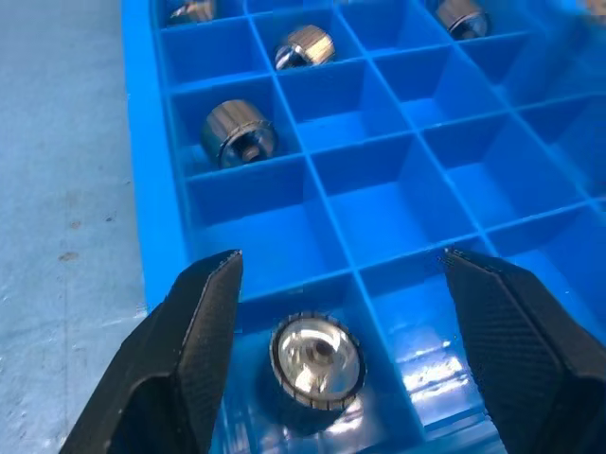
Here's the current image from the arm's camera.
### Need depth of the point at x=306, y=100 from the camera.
~0.201 metres

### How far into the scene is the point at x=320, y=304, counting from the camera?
~0.144 metres

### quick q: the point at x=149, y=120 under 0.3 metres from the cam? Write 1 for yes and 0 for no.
1

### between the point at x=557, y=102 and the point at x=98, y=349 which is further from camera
the point at x=557, y=102

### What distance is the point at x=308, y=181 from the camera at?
~0.161 metres

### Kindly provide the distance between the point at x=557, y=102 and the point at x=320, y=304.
~0.151 metres

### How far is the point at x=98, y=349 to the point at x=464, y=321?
~0.139 metres

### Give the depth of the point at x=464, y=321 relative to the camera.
~0.091 metres

